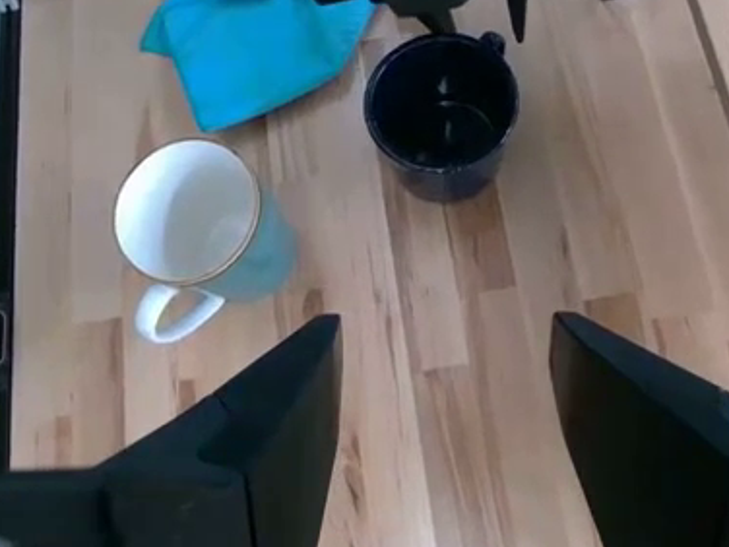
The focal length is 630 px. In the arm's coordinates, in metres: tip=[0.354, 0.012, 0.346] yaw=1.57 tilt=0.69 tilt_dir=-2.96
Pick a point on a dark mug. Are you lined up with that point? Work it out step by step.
Dark mug: pixel (441, 94)
Spot straight below the gripper: (485, 413)
Error right in the picture ~ -0.022 m
Error up in the picture ~ 0.230 m
Picture right, in the arm's axes = (cos(yaw), sin(yaw)) = (cos(1.57), sin(1.57)) = (0.001, 1.000)
Picture up, in the arm's axes = (-sin(yaw), cos(yaw)) = (-1.000, 0.001)
Move = error right * picture right + error up * picture up = -0.022 * (0.001, 1.000) + 0.230 * (-1.000, 0.001) = (-0.230, -0.022) m
Target = tip + move = (0.354, 0.012) + (-0.230, -0.022) = (0.124, -0.010) m
Length of the move = sqrt((-0.230)**2 + (-0.022)**2) = 0.231 m
Lined up (within 0.02 m)? 0.231 >= 0.02, so no
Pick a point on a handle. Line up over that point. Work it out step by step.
Handle: pixel (159, 334)
Spot straight below the gripper: (485, 413)
Error right in the picture ~ -0.206 m
Error up in the picture ~ 0.047 m
Picture right, in the arm's axes = (cos(yaw), sin(yaw)) = (cos(1.57), sin(1.57)) = (0.001, 1.000)
Picture up, in the arm's axes = (-sin(yaw), cos(yaw)) = (-1.000, 0.001)
Move = error right * picture right + error up * picture up = -0.206 * (0.001, 1.000) + 0.047 * (-1.000, 0.001) = (-0.047, -0.206) m
Target = tip + move = (0.354, 0.012) + (-0.047, -0.206) = (0.307, -0.194) m
Length of the move = sqrt((-0.047)**2 + (-0.206)**2) = 0.211 m
Lined up to begin with (within 0.02 m)? 0.211 >= 0.02, so no
